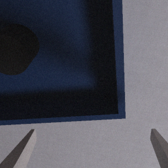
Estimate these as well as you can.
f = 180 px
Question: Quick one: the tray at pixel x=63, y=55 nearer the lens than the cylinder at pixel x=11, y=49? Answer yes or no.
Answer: No

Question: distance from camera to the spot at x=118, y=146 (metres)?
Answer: Somewhere near 0.283 m.

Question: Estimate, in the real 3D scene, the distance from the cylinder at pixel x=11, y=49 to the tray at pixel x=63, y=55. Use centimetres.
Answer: Close to 5.4 cm.

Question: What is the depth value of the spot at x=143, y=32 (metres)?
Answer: 0.181 m or so.

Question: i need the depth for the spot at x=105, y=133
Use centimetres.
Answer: Its depth is about 27.0 cm.

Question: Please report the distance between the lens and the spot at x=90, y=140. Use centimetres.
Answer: Looks like 28.0 cm.

